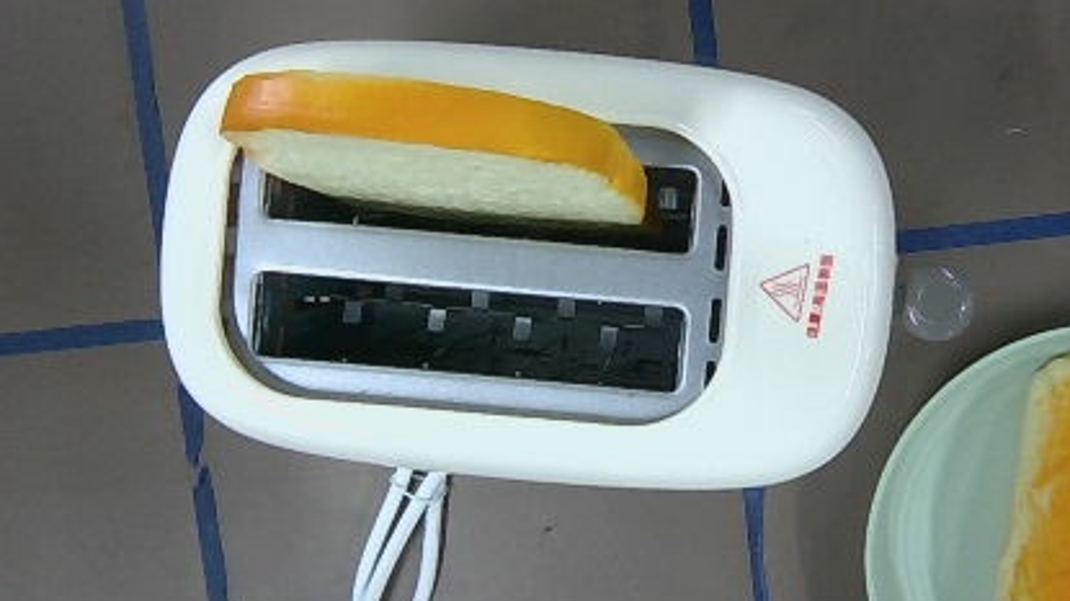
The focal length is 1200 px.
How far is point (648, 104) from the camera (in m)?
0.356
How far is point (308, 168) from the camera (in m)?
0.332
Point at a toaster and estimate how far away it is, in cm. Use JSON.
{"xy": [700, 346], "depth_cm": 36.0}
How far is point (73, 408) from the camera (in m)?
0.538
